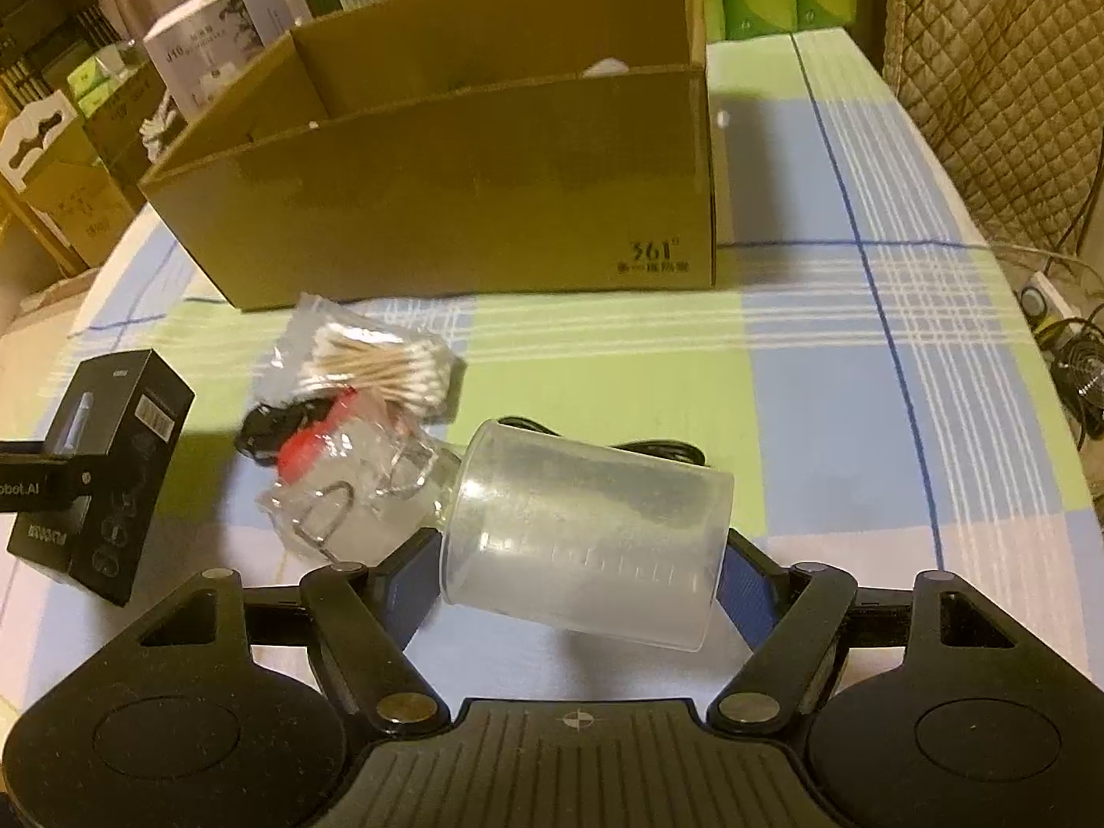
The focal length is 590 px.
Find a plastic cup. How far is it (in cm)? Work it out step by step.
Location: (563, 534)
Edges: (449, 507), (720, 566)
Size in pixels = sqrt((720 - 449)^2 + (566 - 507)^2) = 277 px
Physical size: about 6.3 cm
Distance = focal length * physical size / size in pixels = 590 * 6.3 / 277 = 13.4 cm
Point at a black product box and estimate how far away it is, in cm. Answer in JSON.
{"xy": [125, 403], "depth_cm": 22.9}
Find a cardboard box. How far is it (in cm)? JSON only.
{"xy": [437, 156], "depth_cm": 24.6}
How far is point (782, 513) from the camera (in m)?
0.229
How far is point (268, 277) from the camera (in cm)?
33.6
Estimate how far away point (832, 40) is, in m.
0.459
